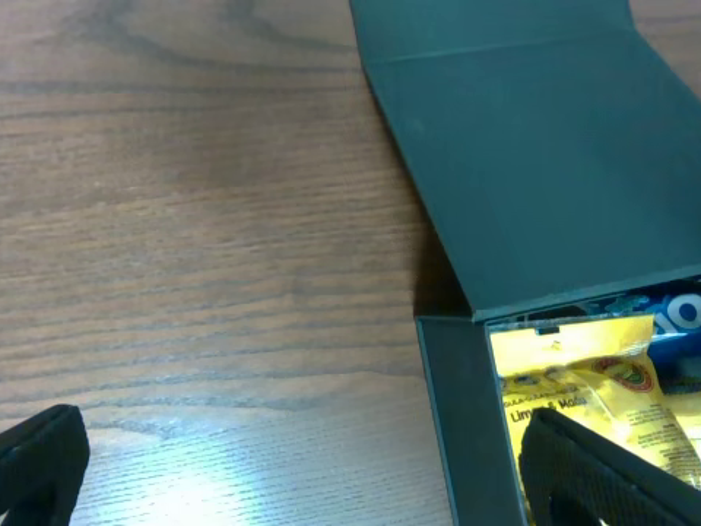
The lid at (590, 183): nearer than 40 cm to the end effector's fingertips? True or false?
true
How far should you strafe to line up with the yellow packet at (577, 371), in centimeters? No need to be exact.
15 right
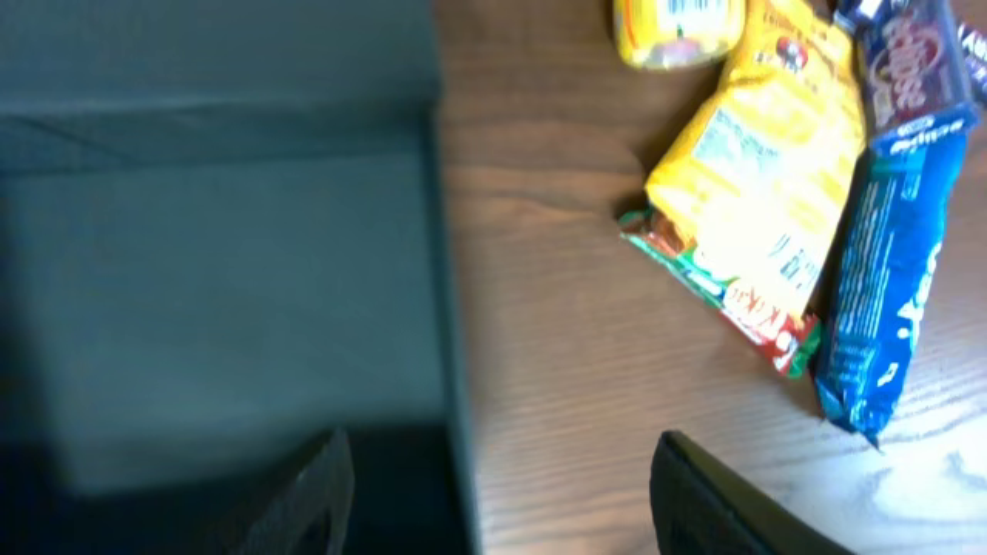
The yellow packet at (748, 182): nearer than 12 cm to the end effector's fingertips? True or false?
false
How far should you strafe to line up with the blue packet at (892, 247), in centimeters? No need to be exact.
20 right
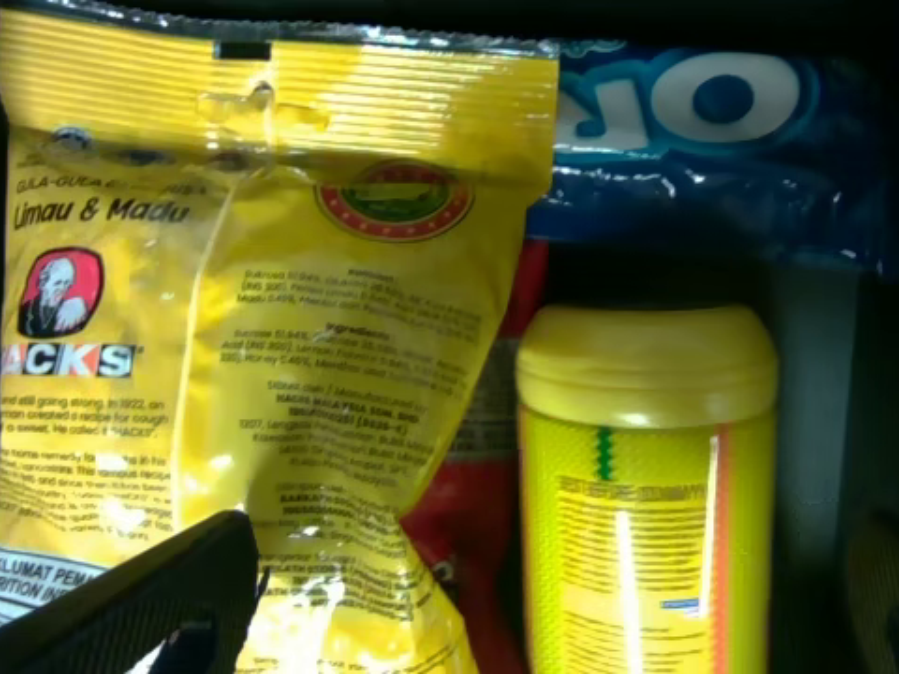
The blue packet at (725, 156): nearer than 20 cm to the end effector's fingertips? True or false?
true
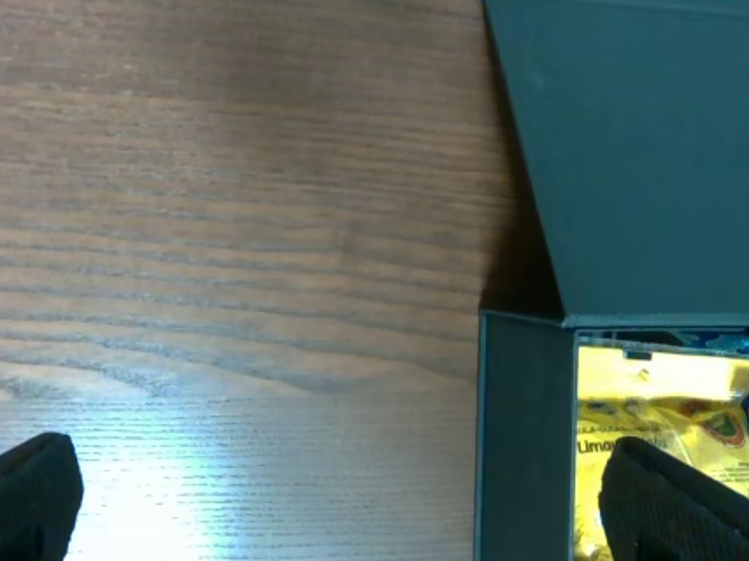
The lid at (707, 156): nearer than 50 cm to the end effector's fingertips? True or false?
true
